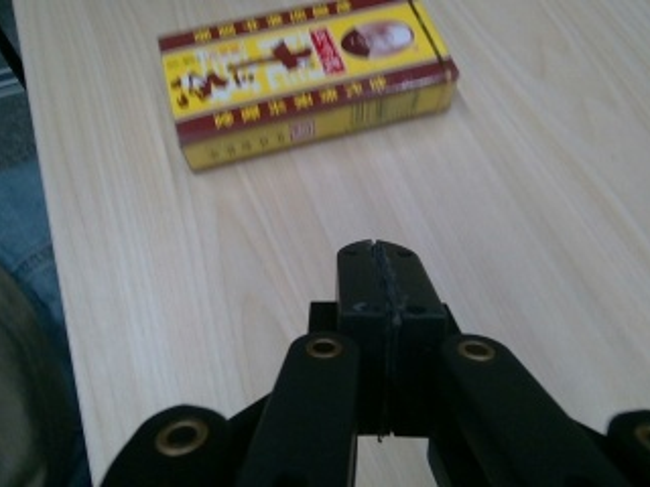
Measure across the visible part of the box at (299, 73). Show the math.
Actual size ≈ 11.7 cm
Edges: (172, 105), (440, 39)
Size in pixels = sqrt((440 - 172)^2 + (105 - 39)^2) = 276 px
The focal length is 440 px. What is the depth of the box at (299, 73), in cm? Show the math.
Distance from the camera = focal length * actual size / size in pixels = 440 * 11.7 / 276 = 18.7 cm
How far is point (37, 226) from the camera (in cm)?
28.0
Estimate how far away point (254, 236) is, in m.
0.182
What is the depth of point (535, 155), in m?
0.195
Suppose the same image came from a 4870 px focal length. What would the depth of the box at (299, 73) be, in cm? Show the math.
Distance from the camera = focal length * actual size / size in pixels = 4870 * 11.7 / 276 = 206.4 cm
